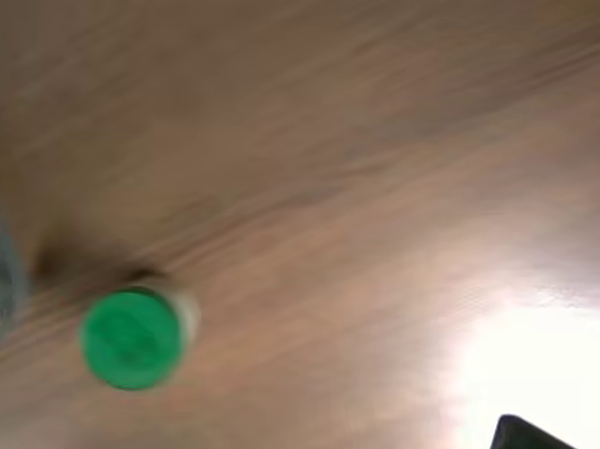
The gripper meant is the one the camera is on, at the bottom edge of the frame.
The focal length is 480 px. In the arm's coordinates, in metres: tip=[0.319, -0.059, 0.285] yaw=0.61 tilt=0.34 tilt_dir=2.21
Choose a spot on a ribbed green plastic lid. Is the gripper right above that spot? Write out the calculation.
Ribbed green plastic lid: at (132, 335)
Where the gripper would land: (249, 278)
Gap right in the image ≈ -0.075 m
Gap up in the image ≈ -0.028 m
Image right, in the arm's axes = (cos(yaw), sin(yaw)) = (cos(0.61), sin(0.61)) = (0.820, 0.573)
Image up, in the arm's axes = (-sin(yaw), cos(yaw)) = (-0.573, 0.820)
Move = gap right · image right + gap up · image up = -0.075 · (0.820, 0.573) + (-0.028) · (-0.573, 0.820) = (-0.045, -0.066) m
New position = tip + move = (0.319, -0.059) + (-0.045, -0.066) = (0.274, -0.125) m
Length of the move = √((-0.045)² + (-0.066)²) = 0.080 m
Lined up (within 0.02 m)? 0.080 ≥ 0.02, so no
